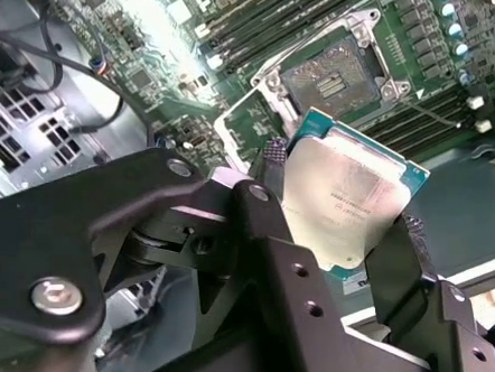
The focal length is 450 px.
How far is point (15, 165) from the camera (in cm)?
29.8
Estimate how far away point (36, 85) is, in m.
0.346
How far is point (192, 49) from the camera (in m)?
0.317
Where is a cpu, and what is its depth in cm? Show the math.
Pixel: (354, 210)
Edges: (285, 168), (388, 227)
Size in pixels = sqrt((388 - 285)**2 + (227 - 168)**2) = 119 px
Physical size ~ 3.9 cm
Depth = focal length * physical size / size in pixels = 450 * 3.9 / 119 = 14.7 cm
